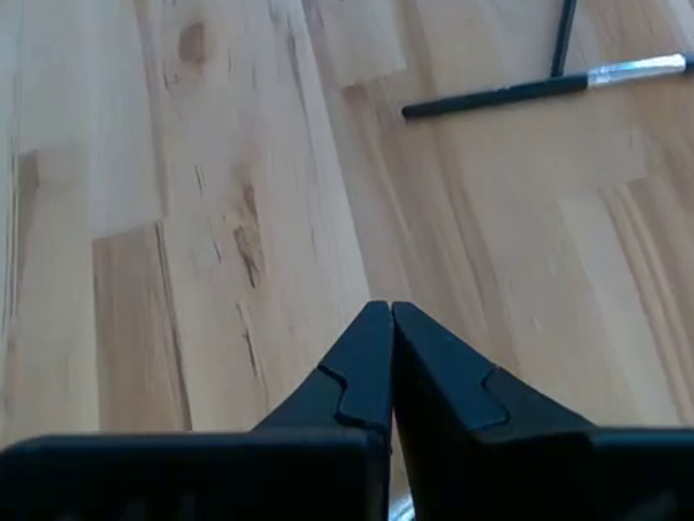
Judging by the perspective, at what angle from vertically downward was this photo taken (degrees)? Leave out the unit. 20
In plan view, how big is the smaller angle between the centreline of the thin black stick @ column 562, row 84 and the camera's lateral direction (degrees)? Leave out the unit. 4
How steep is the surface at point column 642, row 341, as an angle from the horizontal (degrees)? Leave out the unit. 0
